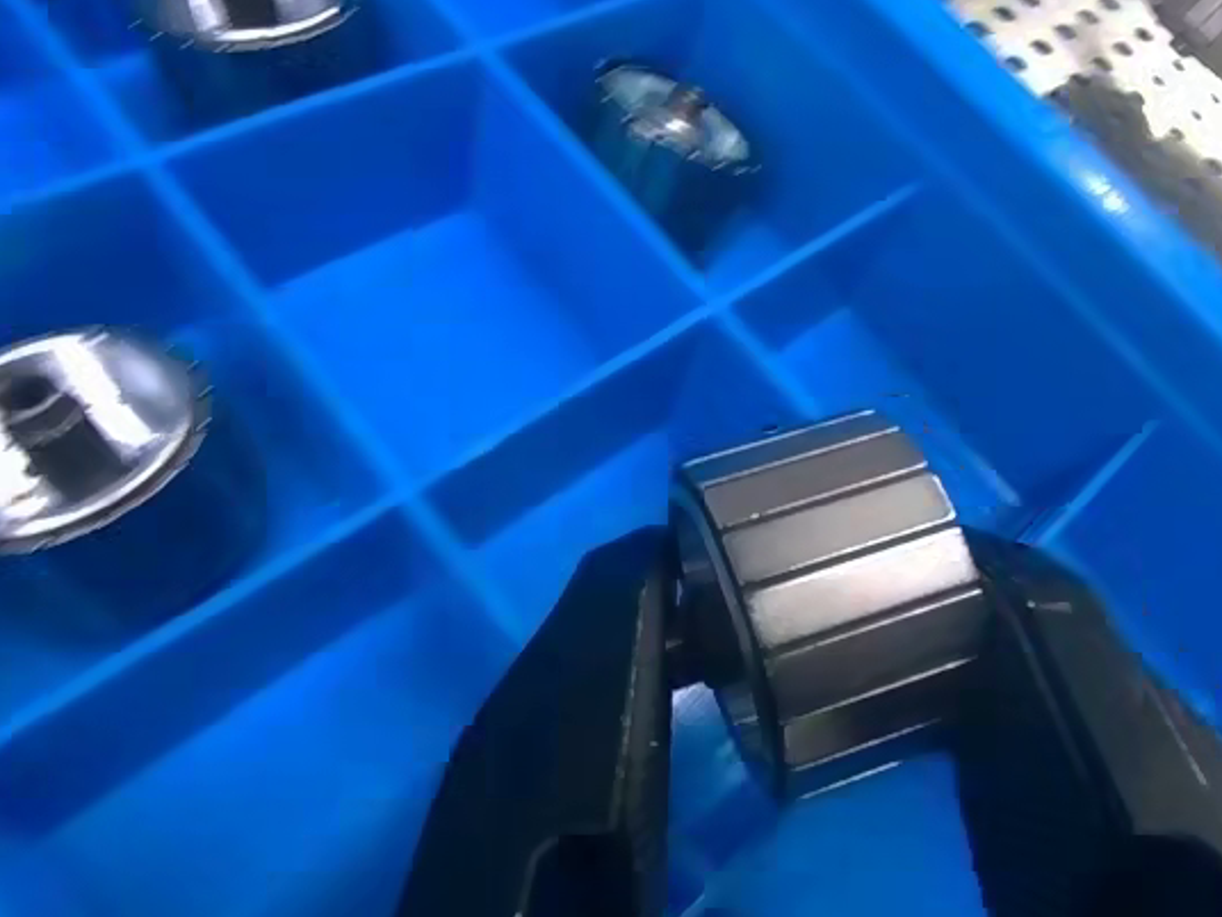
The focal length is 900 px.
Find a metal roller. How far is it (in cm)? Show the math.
Location: (833, 596)
Opposite edges: (772, 438), (880, 745)
Apparent size = sqrt((880 - 772)^2 + (745 - 438)^2) = 325 px
Actual size: about 2.9 cm
Distance from the camera = focal length * actual size / apparent size = 900 * 2.9 / 325 = 8.0 cm
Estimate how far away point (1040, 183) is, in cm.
13.6
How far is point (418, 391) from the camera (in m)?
0.142
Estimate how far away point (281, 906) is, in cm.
10.7
